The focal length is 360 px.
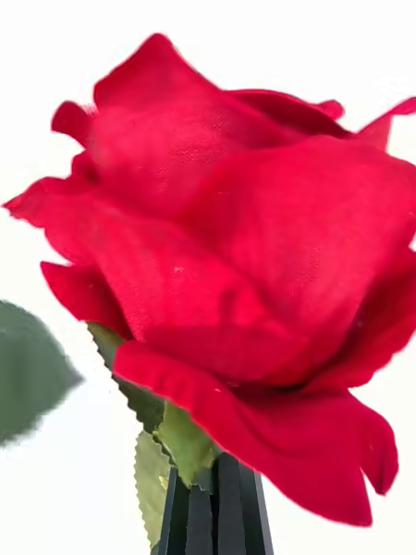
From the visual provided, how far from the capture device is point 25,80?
0.23m

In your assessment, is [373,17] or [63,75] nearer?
[373,17]

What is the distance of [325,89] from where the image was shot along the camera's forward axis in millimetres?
184

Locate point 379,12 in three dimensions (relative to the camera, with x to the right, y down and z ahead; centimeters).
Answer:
(8.4, -13.0, 17.8)

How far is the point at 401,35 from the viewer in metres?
0.17

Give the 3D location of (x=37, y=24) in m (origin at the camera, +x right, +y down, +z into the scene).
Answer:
(-0.107, -0.159, 0.228)

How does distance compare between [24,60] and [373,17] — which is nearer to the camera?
[373,17]

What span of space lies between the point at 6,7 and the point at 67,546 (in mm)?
339

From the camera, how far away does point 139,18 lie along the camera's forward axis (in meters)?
0.21

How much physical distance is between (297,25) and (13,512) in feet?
1.07

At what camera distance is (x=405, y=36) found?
17.5 cm

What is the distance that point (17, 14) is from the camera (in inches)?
9.13

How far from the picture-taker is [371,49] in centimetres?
17.9

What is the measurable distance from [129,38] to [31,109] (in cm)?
7.5

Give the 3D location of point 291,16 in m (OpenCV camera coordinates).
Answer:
(0.043, -0.135, 0.188)

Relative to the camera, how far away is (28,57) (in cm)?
22.9

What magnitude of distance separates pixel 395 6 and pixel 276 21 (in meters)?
0.06

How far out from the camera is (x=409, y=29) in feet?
0.57

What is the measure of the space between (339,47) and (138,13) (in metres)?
0.12
